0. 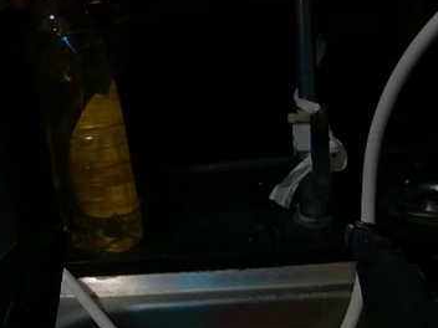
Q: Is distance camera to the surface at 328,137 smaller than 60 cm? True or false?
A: true
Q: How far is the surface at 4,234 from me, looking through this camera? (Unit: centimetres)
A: 45.3 cm
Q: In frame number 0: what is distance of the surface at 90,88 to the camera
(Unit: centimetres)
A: 43.0 cm
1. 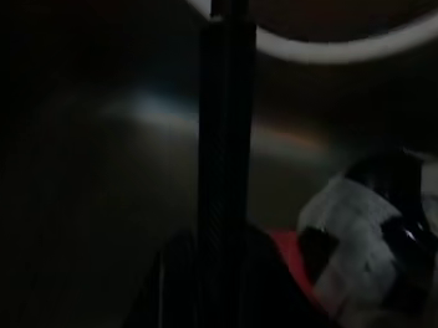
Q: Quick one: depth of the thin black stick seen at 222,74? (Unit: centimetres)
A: 8.3 cm
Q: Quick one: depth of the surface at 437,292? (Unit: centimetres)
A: 25.3 cm
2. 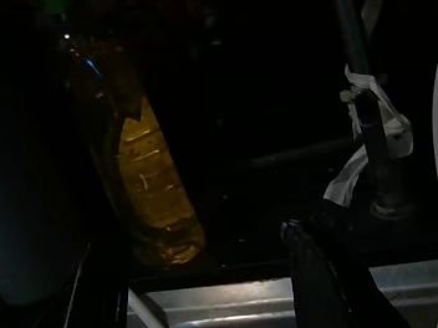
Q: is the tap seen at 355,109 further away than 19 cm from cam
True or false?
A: true
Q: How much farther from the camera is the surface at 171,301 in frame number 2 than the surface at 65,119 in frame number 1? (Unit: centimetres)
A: 11.8 cm
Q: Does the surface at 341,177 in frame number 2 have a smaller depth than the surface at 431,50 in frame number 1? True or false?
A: false
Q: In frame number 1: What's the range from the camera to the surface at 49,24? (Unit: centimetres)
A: 27.4 cm
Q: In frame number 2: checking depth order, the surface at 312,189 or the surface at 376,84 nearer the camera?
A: the surface at 376,84
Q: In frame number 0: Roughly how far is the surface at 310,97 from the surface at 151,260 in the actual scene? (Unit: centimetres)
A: 20.2 cm
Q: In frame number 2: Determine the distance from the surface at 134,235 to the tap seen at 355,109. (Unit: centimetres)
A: 23.5 cm
